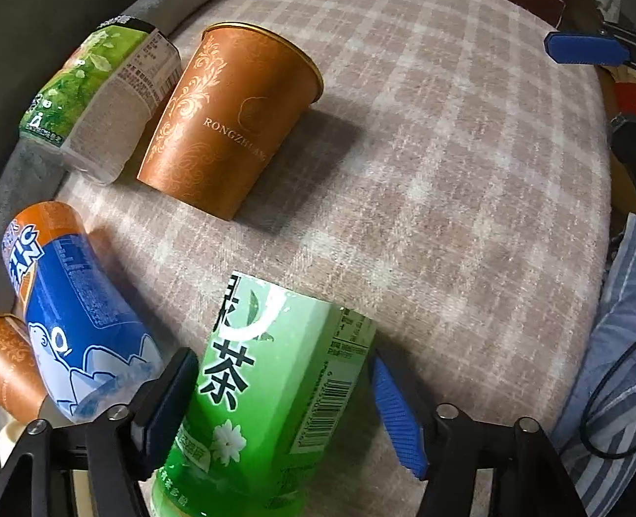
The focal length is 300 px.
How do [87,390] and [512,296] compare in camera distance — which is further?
[512,296]

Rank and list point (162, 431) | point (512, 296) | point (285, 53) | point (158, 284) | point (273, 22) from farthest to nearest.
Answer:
point (273, 22)
point (158, 284)
point (512, 296)
point (285, 53)
point (162, 431)

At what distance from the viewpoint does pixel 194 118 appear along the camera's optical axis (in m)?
0.110

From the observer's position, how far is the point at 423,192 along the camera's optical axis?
0.152 metres

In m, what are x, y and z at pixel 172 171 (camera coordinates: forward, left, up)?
(0.112, 0.060, 0.037)

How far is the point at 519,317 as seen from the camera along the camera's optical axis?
0.134m

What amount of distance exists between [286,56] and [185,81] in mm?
47

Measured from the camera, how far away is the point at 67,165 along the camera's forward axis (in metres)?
0.152

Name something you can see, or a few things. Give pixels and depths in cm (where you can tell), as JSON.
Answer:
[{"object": "large orange cup", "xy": [230, 118], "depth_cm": 11.4}, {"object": "green tea cup", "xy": [270, 418], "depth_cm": 8.1}, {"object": "small orange cup", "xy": [4, 369]}]

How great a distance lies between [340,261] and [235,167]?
6.7cm

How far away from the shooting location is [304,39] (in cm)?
18.6

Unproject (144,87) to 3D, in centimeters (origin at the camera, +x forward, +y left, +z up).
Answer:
(14.2, 10.2, 10.7)

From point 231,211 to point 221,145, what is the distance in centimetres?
3.4

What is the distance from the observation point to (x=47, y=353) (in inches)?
3.55

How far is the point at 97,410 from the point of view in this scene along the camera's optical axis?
0.099 metres

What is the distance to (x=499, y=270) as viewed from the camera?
140 millimetres

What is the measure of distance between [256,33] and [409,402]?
153 millimetres

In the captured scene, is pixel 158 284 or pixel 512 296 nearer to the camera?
pixel 512 296
